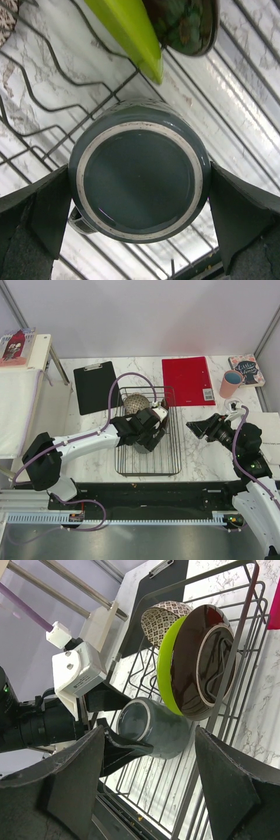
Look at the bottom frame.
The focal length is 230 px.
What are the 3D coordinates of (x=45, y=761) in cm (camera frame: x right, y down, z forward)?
(-3.8, 2.5, 9.3)

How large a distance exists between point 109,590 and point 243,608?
2.561 ft

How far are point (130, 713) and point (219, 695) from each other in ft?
0.489

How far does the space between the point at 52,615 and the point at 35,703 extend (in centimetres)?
63.3

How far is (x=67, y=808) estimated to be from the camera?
8.5 cm

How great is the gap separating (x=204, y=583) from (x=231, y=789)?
0.537 m

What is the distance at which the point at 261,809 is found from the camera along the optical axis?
0.058m

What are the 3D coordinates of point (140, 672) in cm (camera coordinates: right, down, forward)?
(0.3, -6.8, 57.7)

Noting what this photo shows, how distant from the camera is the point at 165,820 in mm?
375

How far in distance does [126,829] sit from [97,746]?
0.370m

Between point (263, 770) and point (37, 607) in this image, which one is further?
point (37, 607)

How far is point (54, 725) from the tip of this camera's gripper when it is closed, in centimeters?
15.7

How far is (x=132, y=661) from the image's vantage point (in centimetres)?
62.7

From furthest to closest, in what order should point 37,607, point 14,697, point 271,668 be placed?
point 37,607
point 271,668
point 14,697

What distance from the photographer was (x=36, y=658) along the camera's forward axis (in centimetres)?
79.8

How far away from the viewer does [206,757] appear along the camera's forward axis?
11.5 cm

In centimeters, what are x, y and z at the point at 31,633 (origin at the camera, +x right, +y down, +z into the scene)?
(-36.3, -22.4, 77.9)

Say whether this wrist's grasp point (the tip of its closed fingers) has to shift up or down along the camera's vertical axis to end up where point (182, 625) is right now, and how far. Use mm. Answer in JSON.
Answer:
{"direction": "up", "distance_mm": 108}

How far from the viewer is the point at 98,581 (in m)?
0.894

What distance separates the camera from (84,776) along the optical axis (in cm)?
10.4

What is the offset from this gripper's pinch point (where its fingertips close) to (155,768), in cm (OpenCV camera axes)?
(2.3, 11.0, 28.2)

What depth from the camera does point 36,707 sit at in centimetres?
27.1

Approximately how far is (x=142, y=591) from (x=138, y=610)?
312 millimetres

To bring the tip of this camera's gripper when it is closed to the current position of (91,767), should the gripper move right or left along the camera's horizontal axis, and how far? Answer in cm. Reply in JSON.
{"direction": "left", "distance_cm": 3.1}

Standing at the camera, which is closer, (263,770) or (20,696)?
(263,770)

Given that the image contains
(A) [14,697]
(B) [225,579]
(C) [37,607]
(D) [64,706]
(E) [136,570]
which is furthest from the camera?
(E) [136,570]

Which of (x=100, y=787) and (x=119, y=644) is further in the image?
(x=119, y=644)
